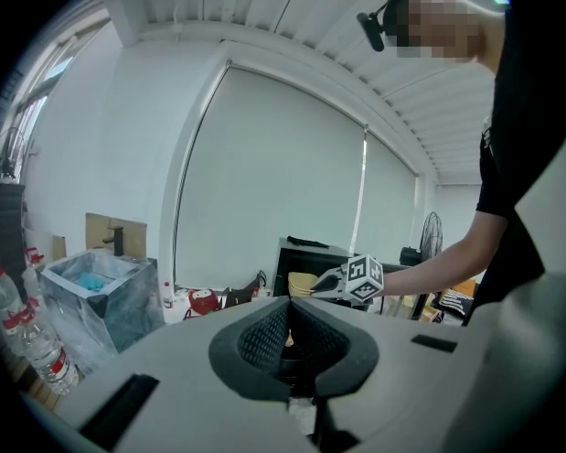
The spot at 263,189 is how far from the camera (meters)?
about 1.124 meters
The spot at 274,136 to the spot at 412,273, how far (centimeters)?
about 131.0 centimeters
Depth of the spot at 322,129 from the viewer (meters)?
about 1.259 meters
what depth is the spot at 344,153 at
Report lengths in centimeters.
about 137.5 centimeters
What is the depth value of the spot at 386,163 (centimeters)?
about 166.6 centimeters
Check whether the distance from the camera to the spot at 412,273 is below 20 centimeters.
no
